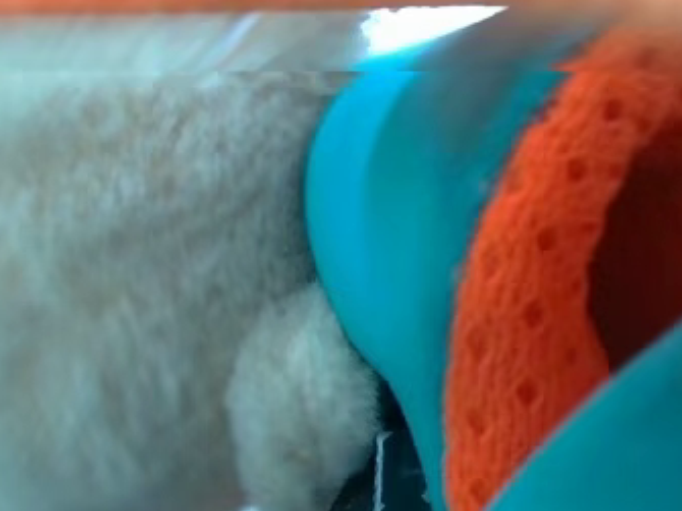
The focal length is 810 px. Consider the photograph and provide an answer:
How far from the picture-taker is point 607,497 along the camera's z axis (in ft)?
0.161

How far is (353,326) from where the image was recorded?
7.1cm

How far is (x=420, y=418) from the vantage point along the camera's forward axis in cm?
6.6

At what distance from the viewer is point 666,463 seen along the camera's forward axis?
4.8cm

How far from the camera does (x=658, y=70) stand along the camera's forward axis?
62mm
